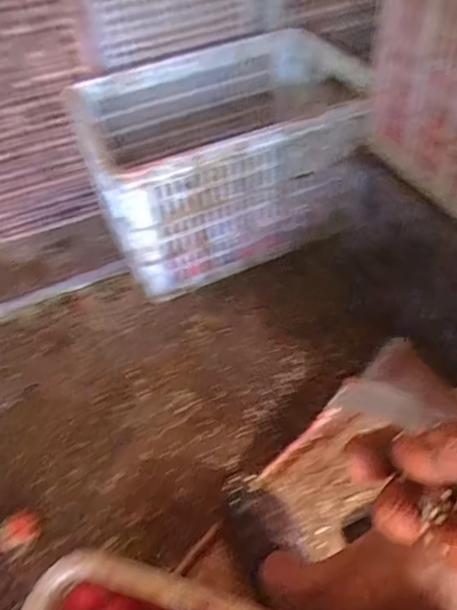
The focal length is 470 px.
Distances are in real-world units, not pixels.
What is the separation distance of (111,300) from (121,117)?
0.333 m

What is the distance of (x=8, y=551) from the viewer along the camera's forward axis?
2.121ft

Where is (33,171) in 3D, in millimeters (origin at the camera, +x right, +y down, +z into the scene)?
(-366, -251, 883)

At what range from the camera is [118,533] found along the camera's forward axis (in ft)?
2.135

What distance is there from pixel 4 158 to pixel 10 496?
1.936 feet

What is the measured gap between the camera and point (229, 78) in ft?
2.607

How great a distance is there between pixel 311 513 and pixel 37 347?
0.550 metres

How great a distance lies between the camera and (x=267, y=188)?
2.434 feet

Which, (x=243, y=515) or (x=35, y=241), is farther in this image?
(x=35, y=241)

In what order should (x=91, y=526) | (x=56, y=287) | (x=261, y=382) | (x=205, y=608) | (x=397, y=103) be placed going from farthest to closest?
(x=56, y=287)
(x=261, y=382)
(x=91, y=526)
(x=397, y=103)
(x=205, y=608)

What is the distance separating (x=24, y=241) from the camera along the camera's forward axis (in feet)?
3.046

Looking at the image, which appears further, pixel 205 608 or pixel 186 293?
pixel 186 293

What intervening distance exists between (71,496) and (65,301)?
36.5 centimetres

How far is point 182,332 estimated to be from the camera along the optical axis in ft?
2.755

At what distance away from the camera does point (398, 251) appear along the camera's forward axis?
2.238 feet

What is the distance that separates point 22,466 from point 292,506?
0.413m

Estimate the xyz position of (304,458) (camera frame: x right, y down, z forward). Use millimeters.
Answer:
(114, 228, 699)

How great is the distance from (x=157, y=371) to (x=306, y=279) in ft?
1.023

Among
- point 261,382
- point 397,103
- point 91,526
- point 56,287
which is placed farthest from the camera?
point 56,287

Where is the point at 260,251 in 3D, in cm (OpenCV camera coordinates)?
(5.6, -9.5, 82.9)

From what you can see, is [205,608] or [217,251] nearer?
[205,608]

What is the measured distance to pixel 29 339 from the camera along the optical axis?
2.849 ft

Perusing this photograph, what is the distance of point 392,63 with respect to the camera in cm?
57.9
